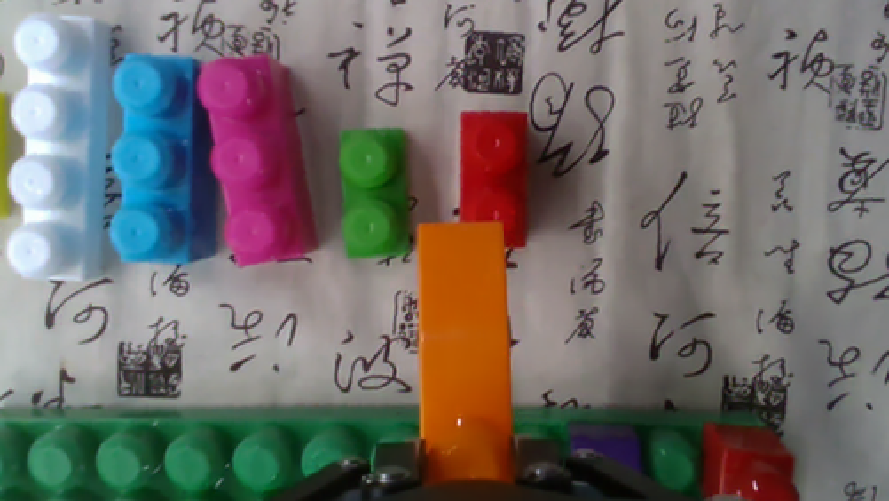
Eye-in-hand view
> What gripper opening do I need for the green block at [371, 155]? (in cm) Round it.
3 cm
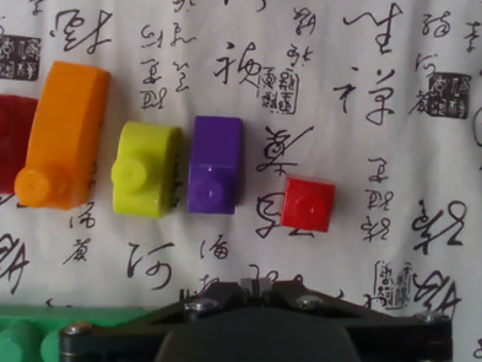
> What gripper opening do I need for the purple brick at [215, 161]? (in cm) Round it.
3 cm
